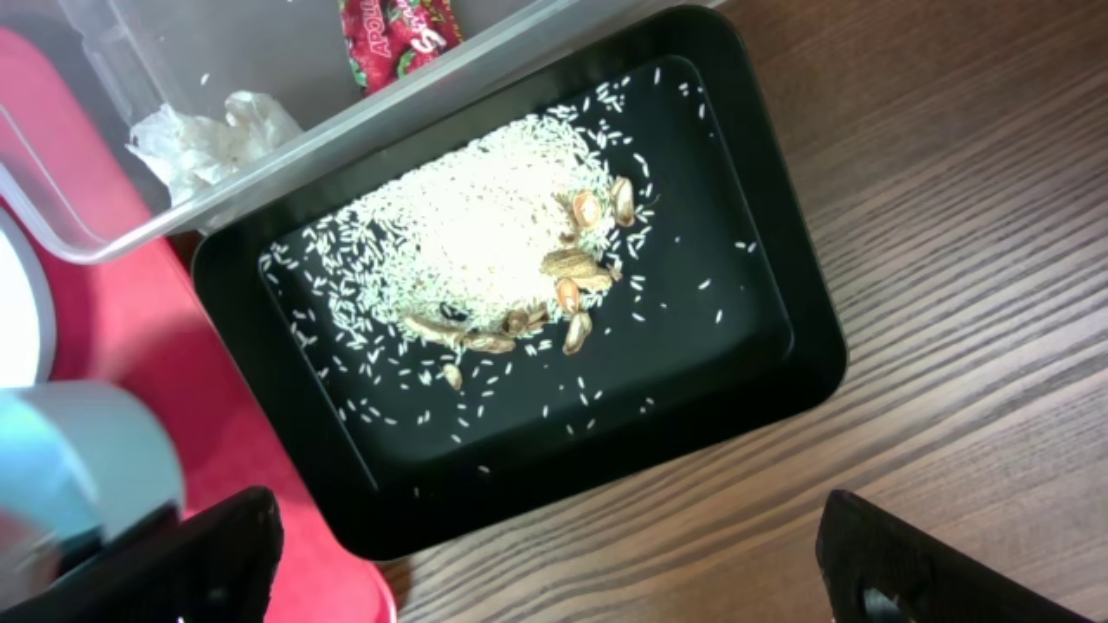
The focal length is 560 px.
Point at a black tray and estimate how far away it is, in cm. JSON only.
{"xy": [409, 487], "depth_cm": 32.3}
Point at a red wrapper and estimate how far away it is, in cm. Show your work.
Location: (402, 32)
Edges: (349, 48), (455, 25)
Apparent size = √((455 - 349)² + (48 - 25)²) = 108 px
True size ≈ 5.1 cm
Distance = focal length · true size / apparent size = 560 · 5.1 / 108 = 26.4 cm
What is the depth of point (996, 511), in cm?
30.5
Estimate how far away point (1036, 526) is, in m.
0.306
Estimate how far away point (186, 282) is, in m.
0.302
